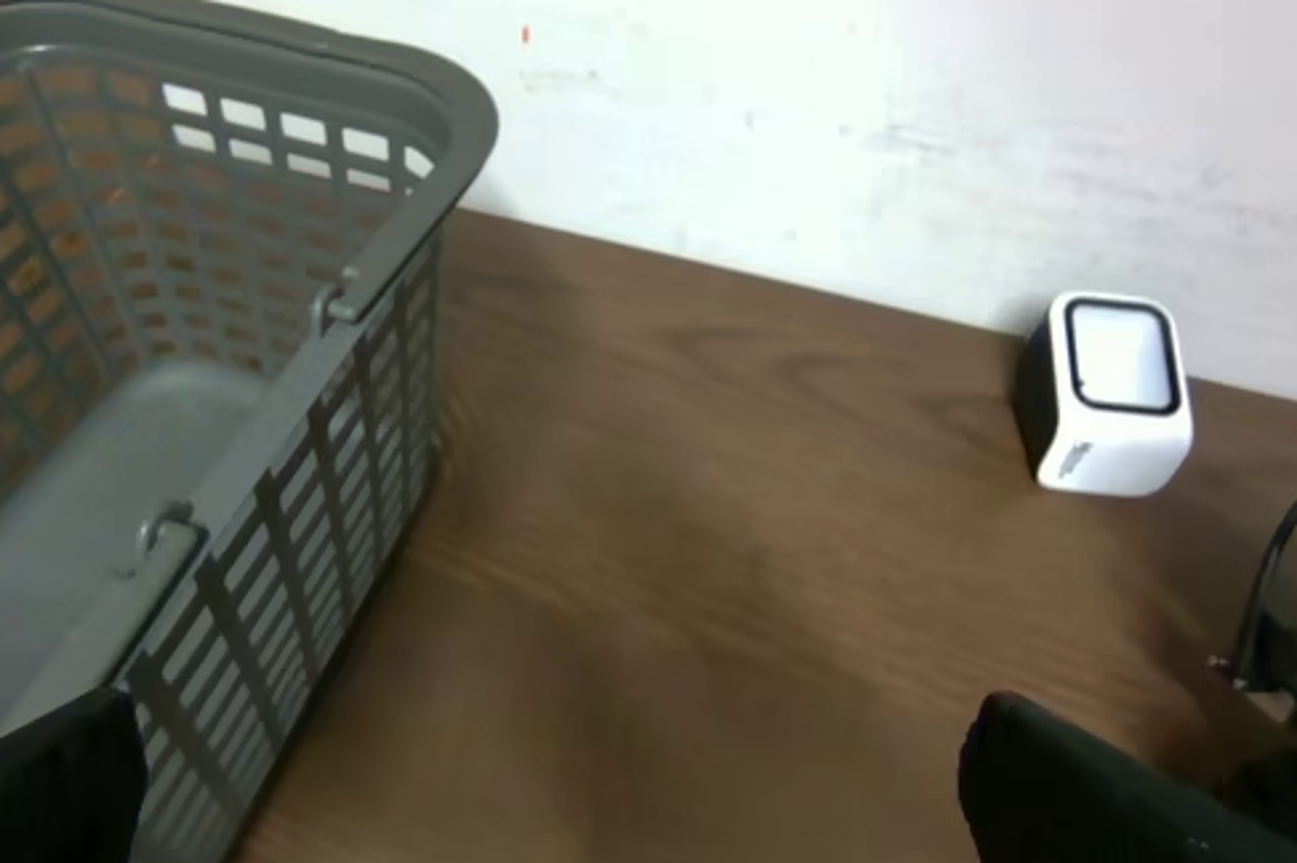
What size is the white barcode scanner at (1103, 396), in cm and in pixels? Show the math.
Actual size: about 13.8 cm
Endpoints: (1103, 294), (1103, 494)
Apparent size = 494 - 294 = 200 px
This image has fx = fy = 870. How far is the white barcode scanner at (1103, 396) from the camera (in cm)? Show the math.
Distance from the camera = focal length * actual size / apparent size = 870 * 13.8 / 200 = 60.0 cm
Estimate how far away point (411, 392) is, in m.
0.43
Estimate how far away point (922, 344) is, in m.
0.69
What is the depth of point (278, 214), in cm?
47.3
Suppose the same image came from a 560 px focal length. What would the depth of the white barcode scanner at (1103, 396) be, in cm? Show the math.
Distance from the camera = focal length * actual size / apparent size = 560 * 13.8 / 200 = 38.6 cm
